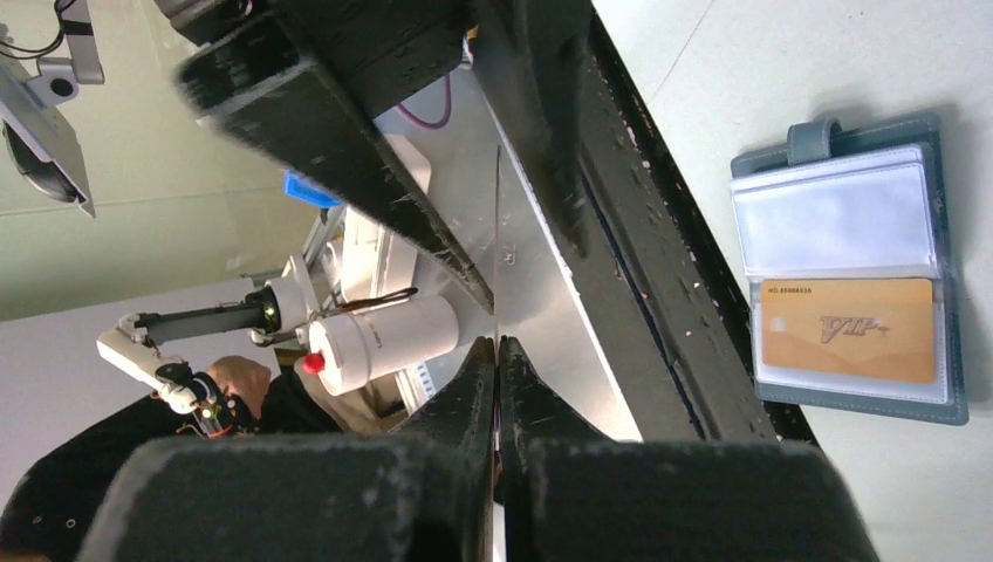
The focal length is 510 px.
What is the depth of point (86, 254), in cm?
152.6
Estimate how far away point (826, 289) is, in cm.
28.7
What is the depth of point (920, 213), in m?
0.242
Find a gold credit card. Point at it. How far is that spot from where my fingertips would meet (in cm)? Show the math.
Where the fingertips would meet: pixel (498, 341), depth ≈ 14.9 cm
Gold credit card: pixel (849, 327), depth ≈ 27.9 cm
Forward = object depth - fingertip depth = 27.9 - 14.9 = 13.0 cm
Right of the fingertips ≈ 19.6 cm
Down from the fingertips ≈ 0.7 cm
Total distance = sqrt(forward^2 + right^2 + down^2) = sqrt(13.0^2 + 19.6^2 + 0.7^2) = 23.5 cm
